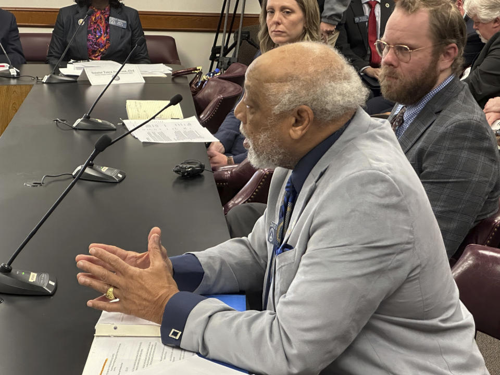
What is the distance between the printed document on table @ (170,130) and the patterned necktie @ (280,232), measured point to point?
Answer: 1.15 m.
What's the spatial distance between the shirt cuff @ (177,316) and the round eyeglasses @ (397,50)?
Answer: 1.08 m.
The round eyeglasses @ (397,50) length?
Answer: 0.17 m.
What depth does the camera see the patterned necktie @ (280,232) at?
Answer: 1.74 m.
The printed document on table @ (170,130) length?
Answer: 0.29 m.
